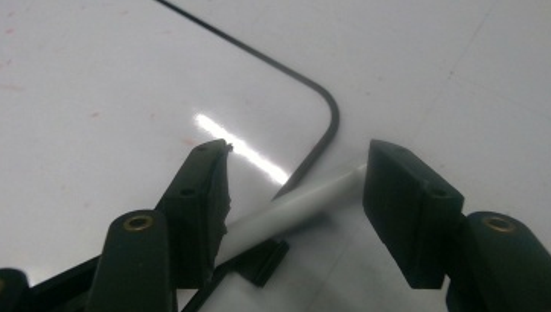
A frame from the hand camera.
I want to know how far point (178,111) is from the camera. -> Looking through the camera, point (178,111) is about 5 in away.
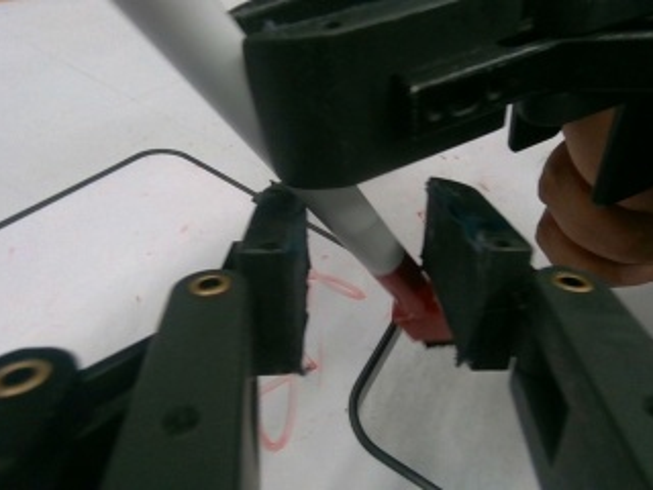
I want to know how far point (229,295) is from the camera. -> Looking through the camera, point (229,295) is about 3 in away.
